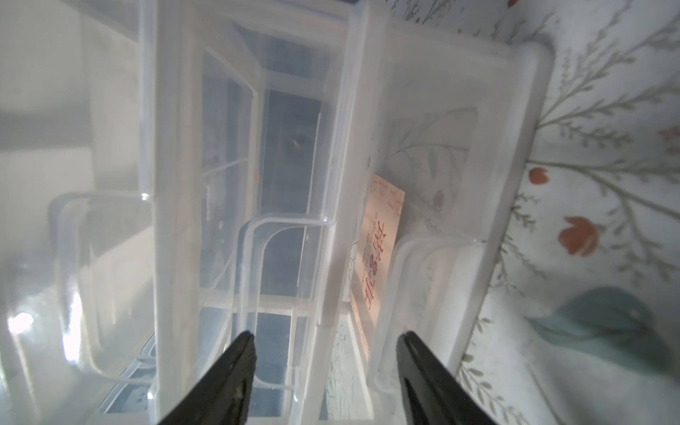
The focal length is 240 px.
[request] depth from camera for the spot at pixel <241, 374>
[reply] Roughly 8.0 cm.
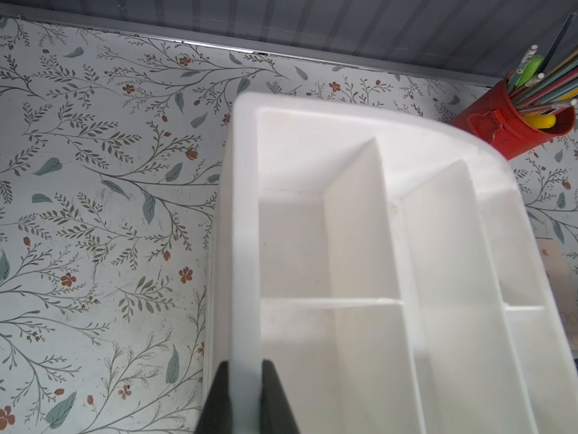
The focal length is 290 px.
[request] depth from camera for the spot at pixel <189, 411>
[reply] Roughly 29.1 cm.
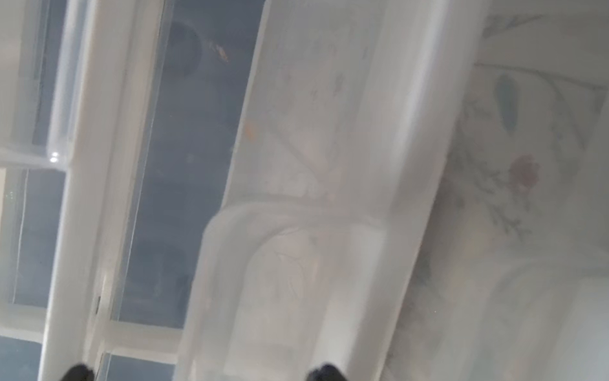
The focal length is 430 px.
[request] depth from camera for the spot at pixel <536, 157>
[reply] Roughly 16.1 cm.
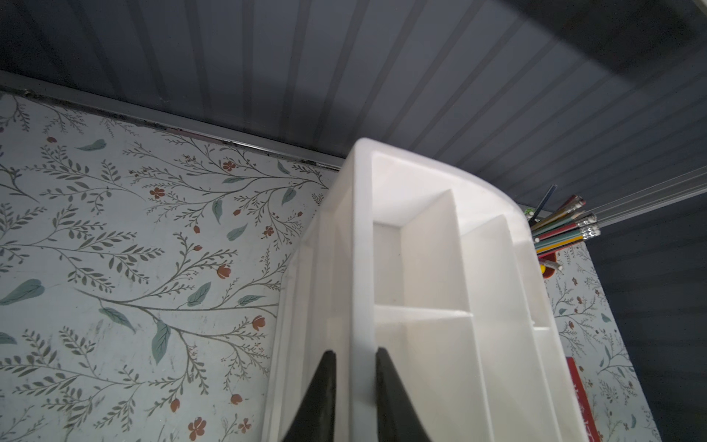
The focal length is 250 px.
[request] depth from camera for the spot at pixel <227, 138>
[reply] Roughly 39.2 cm.
